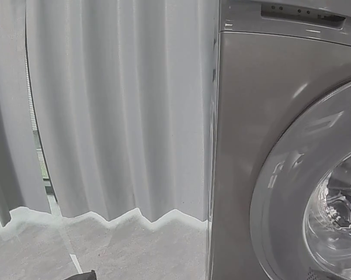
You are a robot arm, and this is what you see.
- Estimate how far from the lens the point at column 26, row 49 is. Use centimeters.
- 79.4 centimeters
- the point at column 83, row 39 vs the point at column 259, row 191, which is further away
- The point at column 83, row 39
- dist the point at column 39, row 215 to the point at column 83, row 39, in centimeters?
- 86.5 centimeters
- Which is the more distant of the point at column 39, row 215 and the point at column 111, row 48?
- The point at column 39, row 215
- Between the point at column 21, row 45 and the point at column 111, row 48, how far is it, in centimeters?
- 36.7 centimeters
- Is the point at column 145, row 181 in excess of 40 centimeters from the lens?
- Yes
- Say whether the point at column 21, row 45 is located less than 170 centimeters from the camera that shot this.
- Yes
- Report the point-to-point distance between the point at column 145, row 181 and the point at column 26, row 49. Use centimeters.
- 73.0 centimeters
